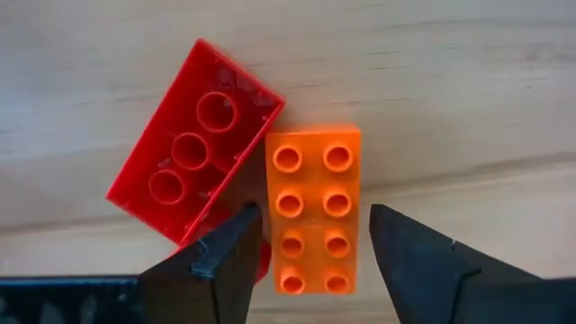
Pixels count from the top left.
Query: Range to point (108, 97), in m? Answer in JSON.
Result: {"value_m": 0.113}
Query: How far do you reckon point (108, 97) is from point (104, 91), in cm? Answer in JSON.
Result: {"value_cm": 0.3}
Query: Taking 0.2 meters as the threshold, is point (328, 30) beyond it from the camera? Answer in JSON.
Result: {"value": false}
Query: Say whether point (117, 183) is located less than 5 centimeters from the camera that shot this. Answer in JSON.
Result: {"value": false}
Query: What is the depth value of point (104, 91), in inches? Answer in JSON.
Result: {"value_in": 4.4}
